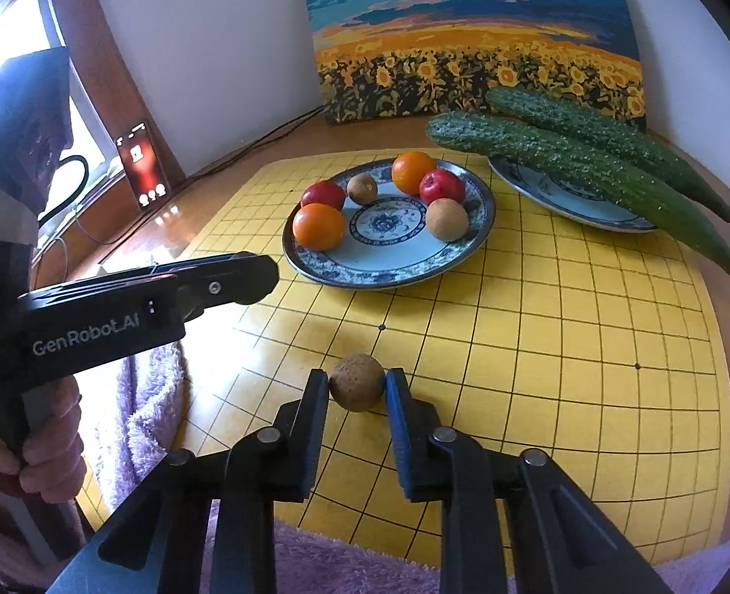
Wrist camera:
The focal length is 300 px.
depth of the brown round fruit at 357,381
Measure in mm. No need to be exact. 118 mm.
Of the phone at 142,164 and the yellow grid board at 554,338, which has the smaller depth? The yellow grid board.
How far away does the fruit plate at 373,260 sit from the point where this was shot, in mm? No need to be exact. 187 mm.
